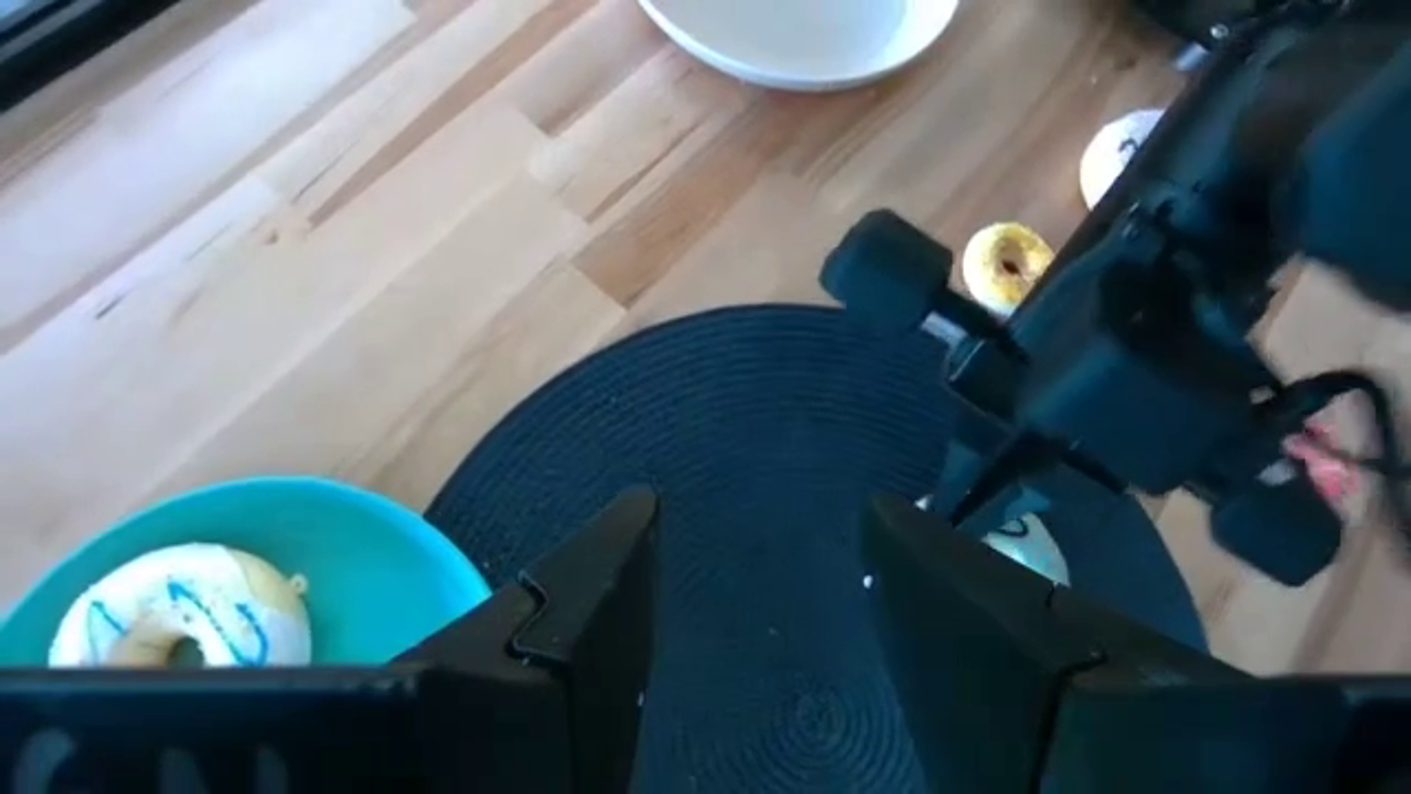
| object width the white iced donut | 37 mm |
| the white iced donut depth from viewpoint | 257 mm |
